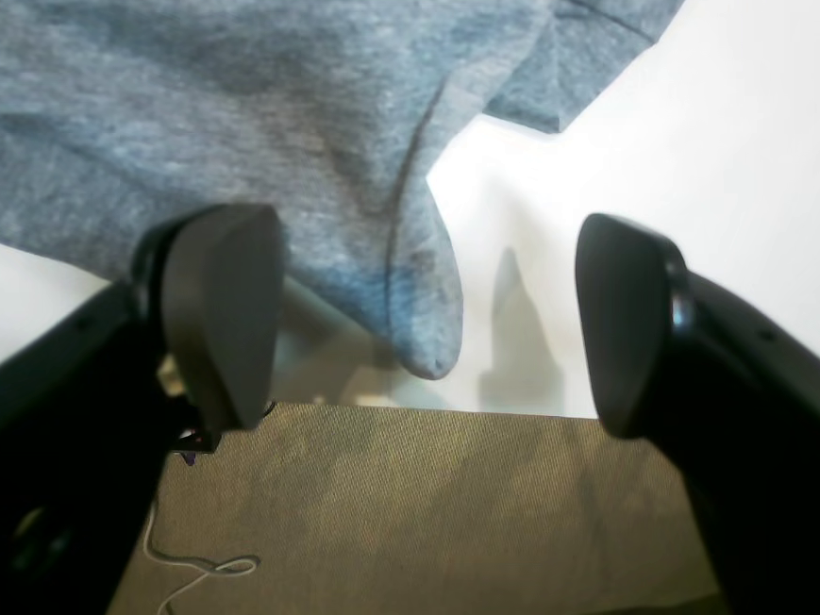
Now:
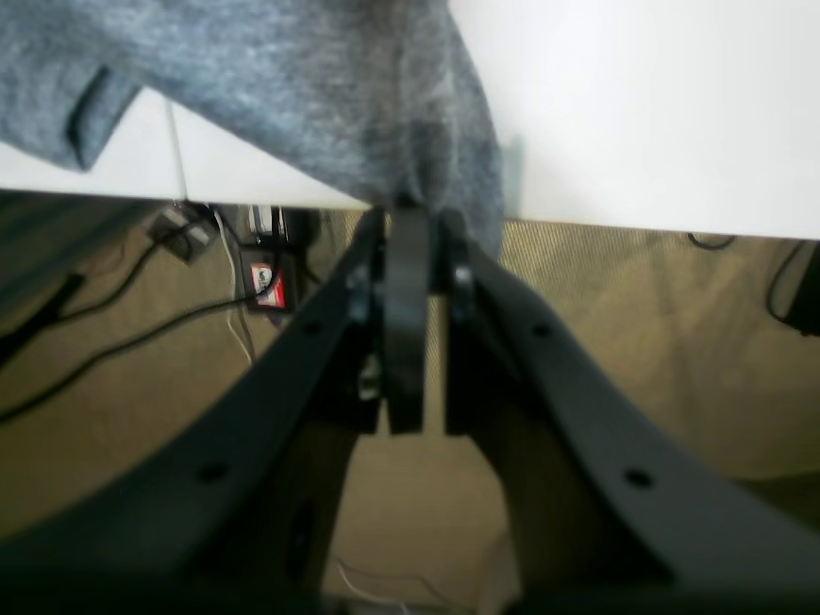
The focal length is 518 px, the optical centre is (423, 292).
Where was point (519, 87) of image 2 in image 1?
[483, 325]
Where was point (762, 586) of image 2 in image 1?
on the gripper
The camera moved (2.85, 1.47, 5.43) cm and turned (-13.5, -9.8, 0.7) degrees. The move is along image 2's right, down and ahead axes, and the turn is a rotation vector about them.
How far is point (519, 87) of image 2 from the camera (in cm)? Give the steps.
In image 1: (483, 325)
Lens distortion: small
Without the rotation = (483, 325) rotated by (13.5, 9.8, -0.7) degrees = (577, 199)
Parallax in y = 199 - 87 = 112 px
Pixels from centre = 199 - 292 = -93 px
Depth = (focal length * move down - pixels from centre * move ahead) / parallax = (518 * 1.47 - (-93) * 5.43) / 112 = (761.46 - (-504.99)) / 112 = 1266.45 / 112 = 11.3 cm
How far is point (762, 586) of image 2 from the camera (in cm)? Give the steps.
In image 1: it moves with the camera, so can't triangulate
Estimated depth ≈ 4.5 cm
